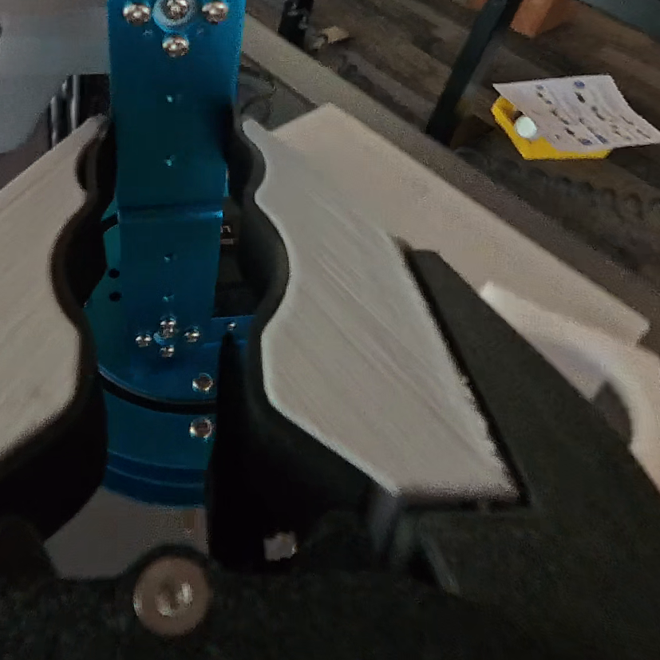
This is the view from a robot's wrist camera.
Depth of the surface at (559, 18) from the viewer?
252.8 centimetres
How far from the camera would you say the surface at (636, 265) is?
179.8 centimetres
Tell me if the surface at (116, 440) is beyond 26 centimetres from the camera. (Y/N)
N
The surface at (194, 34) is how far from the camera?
10.7 centimetres
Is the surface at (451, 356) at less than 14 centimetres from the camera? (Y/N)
Y
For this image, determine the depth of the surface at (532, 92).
196.5 centimetres
